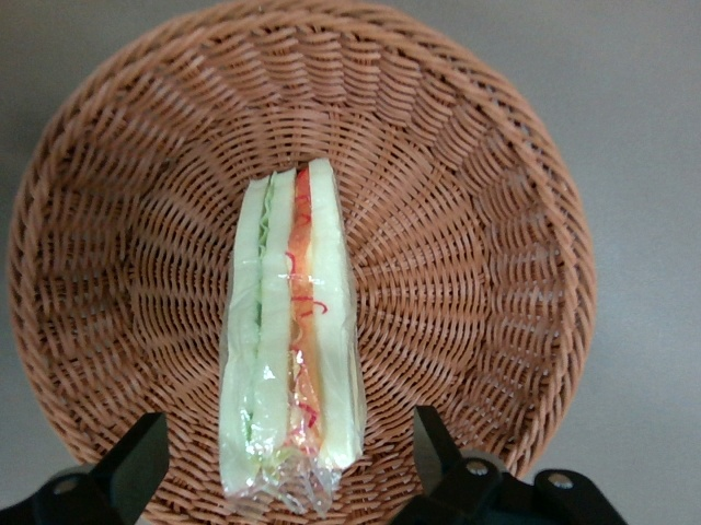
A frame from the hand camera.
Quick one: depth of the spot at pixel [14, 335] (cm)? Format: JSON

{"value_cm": 21.9}

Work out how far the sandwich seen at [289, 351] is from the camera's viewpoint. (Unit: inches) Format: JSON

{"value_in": 6.4}

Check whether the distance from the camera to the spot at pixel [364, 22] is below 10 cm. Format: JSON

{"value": false}

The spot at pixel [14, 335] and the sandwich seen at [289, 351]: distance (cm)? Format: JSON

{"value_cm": 16.2}

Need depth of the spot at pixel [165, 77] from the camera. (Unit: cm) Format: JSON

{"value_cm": 20.4}

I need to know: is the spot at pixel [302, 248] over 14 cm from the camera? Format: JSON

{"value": true}

